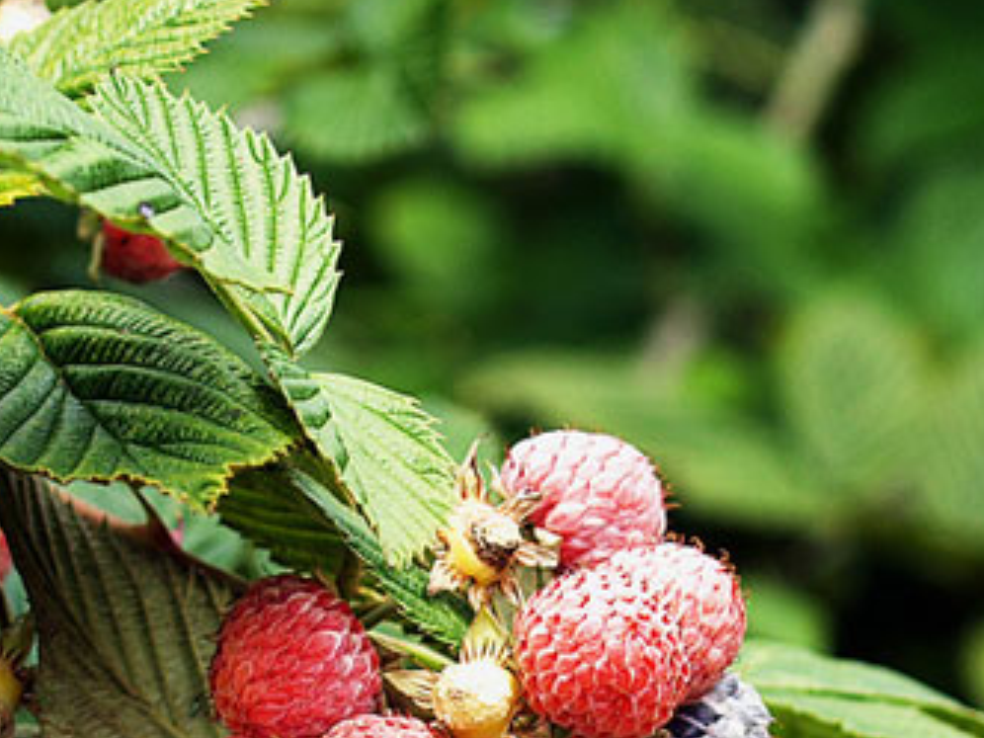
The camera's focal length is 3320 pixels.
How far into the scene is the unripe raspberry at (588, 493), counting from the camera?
23.1 cm

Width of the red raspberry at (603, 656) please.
1.2 cm

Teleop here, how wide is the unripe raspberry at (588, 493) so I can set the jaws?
1.2 cm

